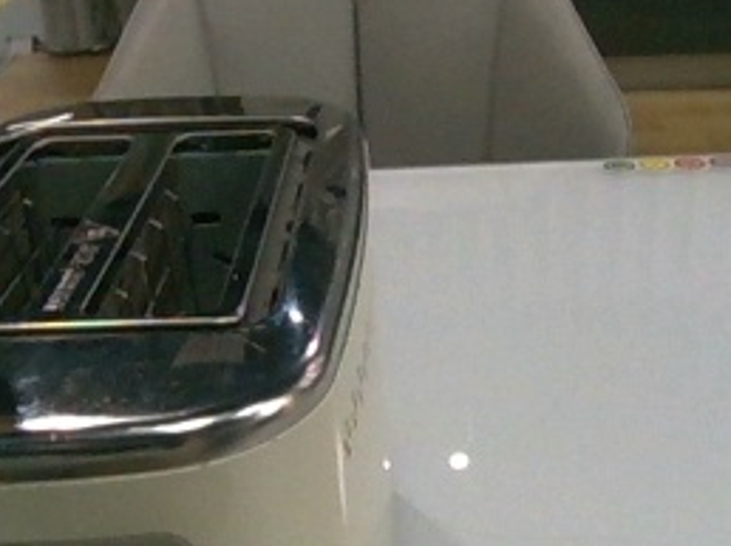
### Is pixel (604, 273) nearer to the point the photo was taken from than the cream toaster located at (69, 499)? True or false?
False.

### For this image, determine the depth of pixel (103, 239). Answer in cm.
About 35.2 cm.

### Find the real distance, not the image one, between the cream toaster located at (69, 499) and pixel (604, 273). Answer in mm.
About 522 mm.

